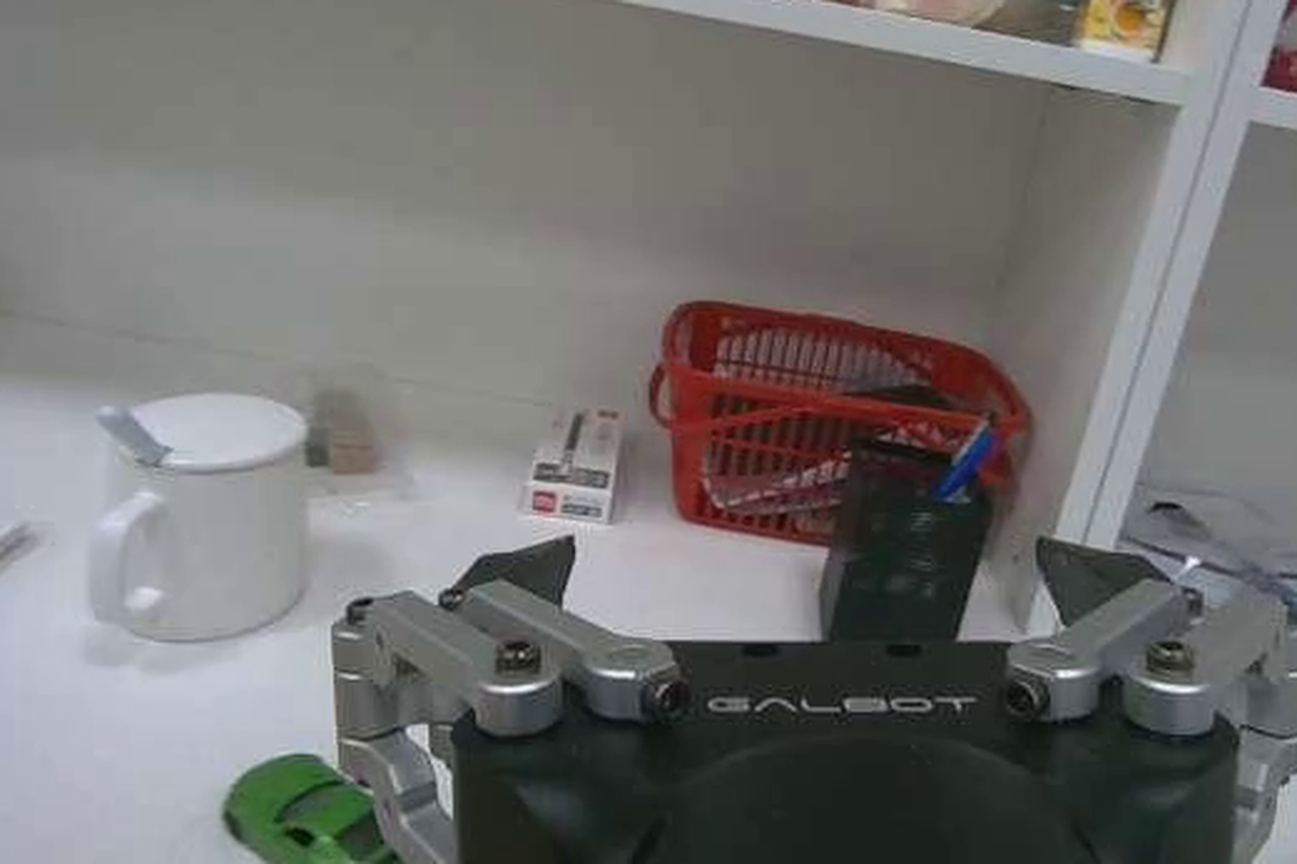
Estimate the white mug's real width, not how big it looks in the image.
[A] 0.091 meters
[B] 0.140 meters
A
Depth of the white mug from the viewer?
[A] 0.456 meters
[B] 0.913 meters
[C] 0.645 meters
[D] 1.292 meters
A
Estimate the camera's range to the red basket.
[A] 0.146 meters
[B] 0.300 meters
[C] 0.072 meters
[D] 0.613 meters
D
